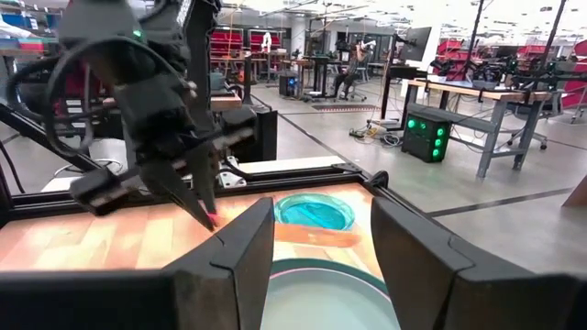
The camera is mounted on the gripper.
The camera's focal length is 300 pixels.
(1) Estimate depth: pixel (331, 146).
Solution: Depth: 358.8 cm.
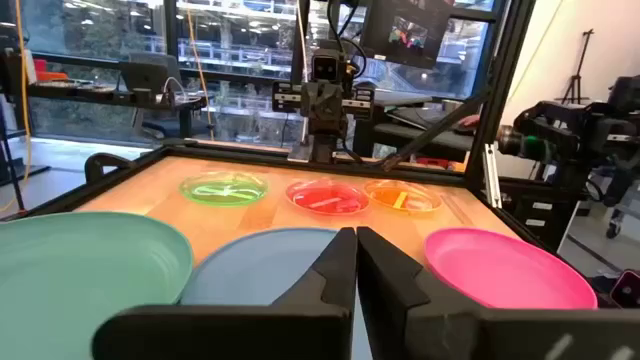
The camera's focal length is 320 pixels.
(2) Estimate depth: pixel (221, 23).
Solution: Depth: 303.2 cm.
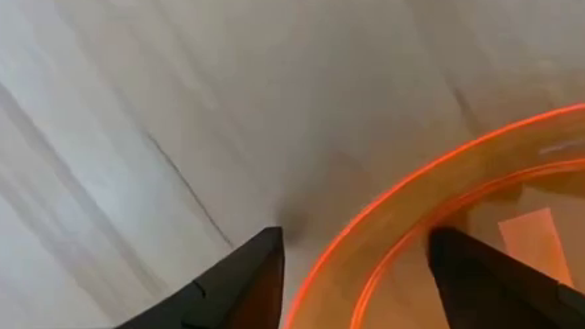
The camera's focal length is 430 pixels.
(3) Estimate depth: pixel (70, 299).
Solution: Depth: 11.9 cm.
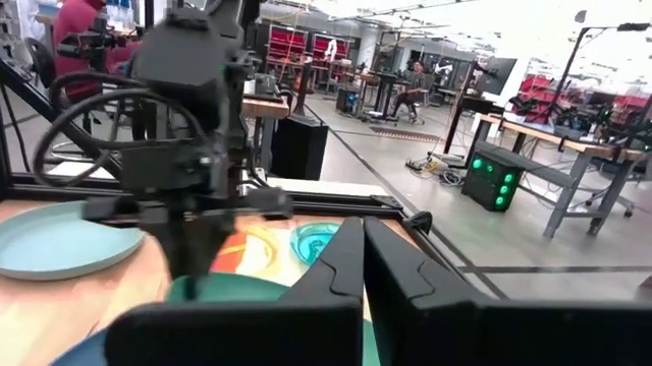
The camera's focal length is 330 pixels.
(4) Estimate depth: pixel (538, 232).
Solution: Depth: 290.3 cm.
